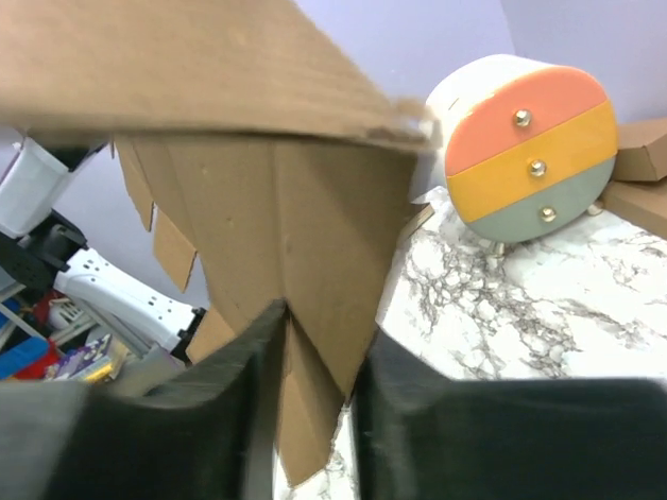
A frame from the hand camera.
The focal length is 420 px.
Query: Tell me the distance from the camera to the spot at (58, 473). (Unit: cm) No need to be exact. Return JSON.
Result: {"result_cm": 3}
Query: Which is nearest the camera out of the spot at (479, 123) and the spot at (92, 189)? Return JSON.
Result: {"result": "spot at (479, 123)"}
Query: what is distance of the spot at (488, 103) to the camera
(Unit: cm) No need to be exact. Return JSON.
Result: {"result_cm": 52}
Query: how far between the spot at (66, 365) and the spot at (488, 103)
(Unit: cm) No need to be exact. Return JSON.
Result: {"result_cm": 108}
